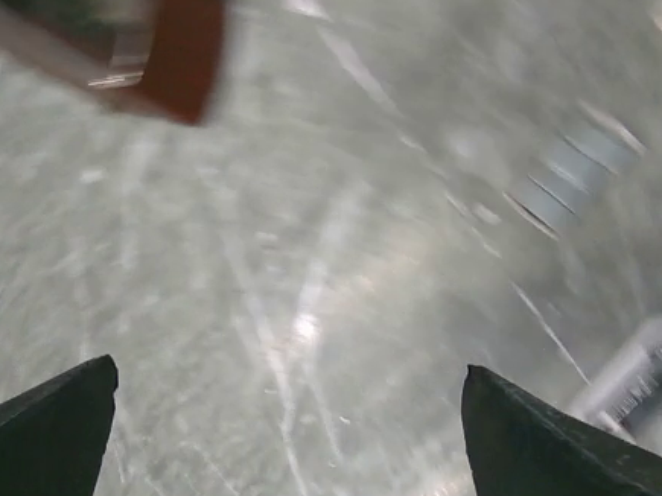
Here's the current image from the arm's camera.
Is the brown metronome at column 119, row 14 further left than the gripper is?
Yes
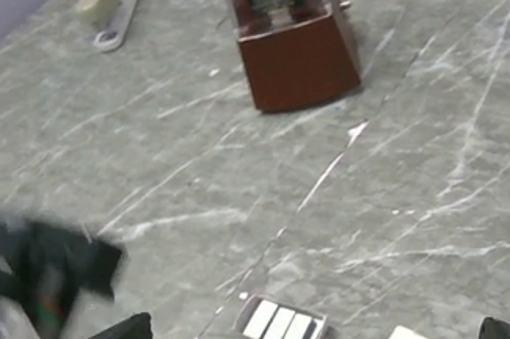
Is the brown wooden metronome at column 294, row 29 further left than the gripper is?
Yes
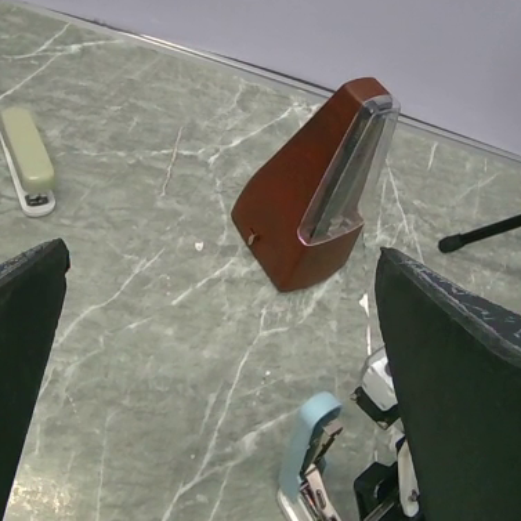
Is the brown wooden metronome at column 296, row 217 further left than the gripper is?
No
